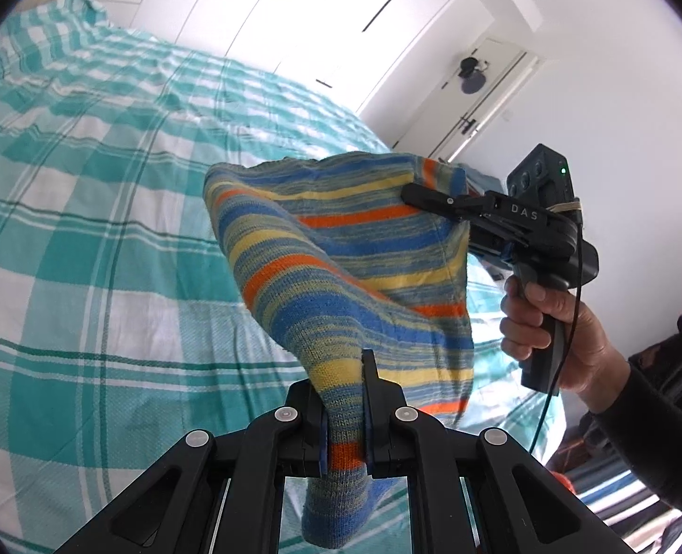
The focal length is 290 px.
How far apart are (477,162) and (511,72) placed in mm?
942

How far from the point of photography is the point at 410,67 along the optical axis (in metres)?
1.914

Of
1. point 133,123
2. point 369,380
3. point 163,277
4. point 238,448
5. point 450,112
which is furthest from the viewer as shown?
point 450,112

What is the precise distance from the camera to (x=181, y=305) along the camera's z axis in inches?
11.20

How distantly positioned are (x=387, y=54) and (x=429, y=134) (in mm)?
803

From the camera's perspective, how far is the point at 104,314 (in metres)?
0.217

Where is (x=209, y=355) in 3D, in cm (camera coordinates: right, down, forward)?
(-13.5, 7.9, 26.9)

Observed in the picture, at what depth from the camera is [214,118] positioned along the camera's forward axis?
1.946ft

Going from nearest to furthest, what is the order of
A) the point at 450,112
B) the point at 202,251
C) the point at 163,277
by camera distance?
1. the point at 163,277
2. the point at 202,251
3. the point at 450,112

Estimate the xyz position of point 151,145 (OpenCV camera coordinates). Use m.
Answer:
(-0.340, -0.238, 0.401)

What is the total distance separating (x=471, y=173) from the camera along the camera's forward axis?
6.279 ft

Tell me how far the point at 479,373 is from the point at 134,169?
705mm

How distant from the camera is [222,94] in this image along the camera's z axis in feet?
2.367

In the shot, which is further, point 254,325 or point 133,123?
point 133,123

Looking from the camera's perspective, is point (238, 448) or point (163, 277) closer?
point (238, 448)

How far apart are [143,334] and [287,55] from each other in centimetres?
208.0

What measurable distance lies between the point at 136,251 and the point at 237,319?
153 millimetres

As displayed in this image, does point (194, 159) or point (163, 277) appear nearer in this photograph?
point (163, 277)

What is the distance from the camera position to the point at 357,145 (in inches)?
40.86

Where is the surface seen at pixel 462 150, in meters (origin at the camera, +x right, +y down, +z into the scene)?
(1.003, -1.056, 2.103)

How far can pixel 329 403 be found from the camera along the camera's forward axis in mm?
85

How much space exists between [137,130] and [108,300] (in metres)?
0.379

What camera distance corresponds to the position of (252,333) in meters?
0.318
